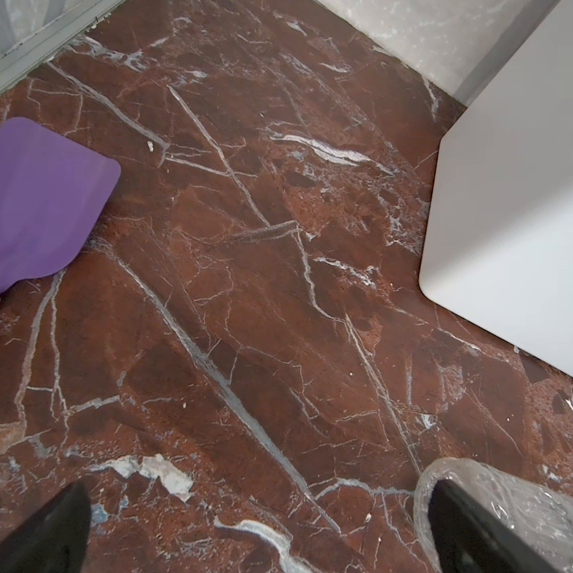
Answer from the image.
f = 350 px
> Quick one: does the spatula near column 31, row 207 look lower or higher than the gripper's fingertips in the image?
higher
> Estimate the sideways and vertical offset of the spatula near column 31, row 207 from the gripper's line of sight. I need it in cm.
13.4 to the left / 4.5 up
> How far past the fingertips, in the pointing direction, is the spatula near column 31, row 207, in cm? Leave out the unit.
14.8
